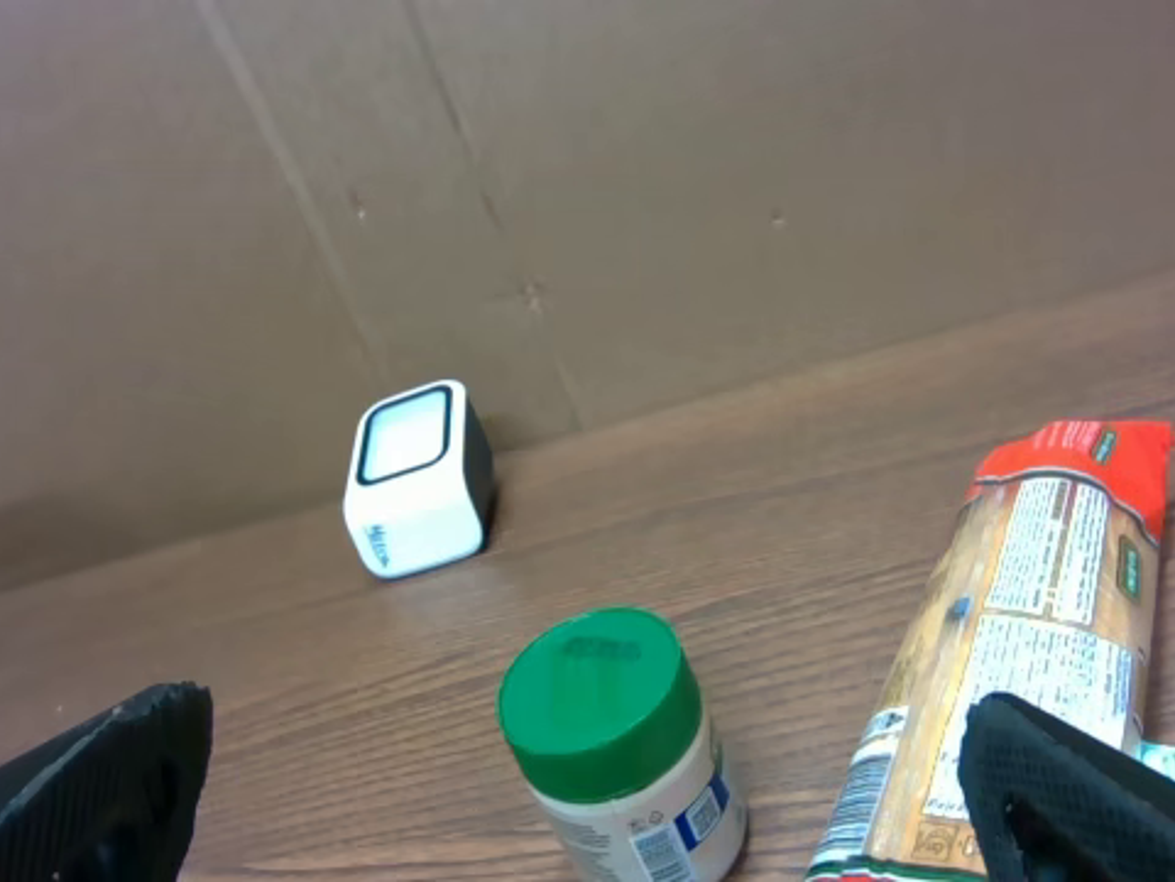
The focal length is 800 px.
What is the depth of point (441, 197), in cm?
58.7
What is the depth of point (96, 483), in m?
0.778
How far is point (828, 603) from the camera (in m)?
0.372
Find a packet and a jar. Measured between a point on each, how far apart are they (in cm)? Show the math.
Packet: pixel (1029, 625), depth ~ 25.9 cm
Jar: pixel (605, 721), depth ~ 24.2 cm
Gap across the image ~ 14.2 cm
Depth gap = 25.9 - 24.2 = 1.7 cm
Straight-line distance = sqrt(gap across the image**2 + depth gap**2) = sqrt(14.2**2 + 1.7**2) = 14.3 cm
